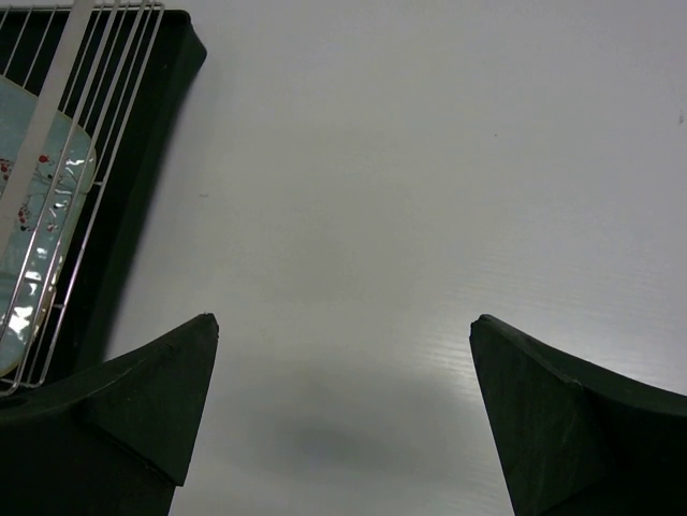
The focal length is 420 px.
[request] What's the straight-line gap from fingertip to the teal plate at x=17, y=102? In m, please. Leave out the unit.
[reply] 0.325
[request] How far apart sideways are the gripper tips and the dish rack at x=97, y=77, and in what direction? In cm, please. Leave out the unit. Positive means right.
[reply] -23.7
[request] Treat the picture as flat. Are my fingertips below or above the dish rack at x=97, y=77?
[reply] below
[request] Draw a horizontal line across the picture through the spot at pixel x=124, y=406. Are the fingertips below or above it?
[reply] above
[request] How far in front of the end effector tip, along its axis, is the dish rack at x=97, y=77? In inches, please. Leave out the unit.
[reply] 12.4
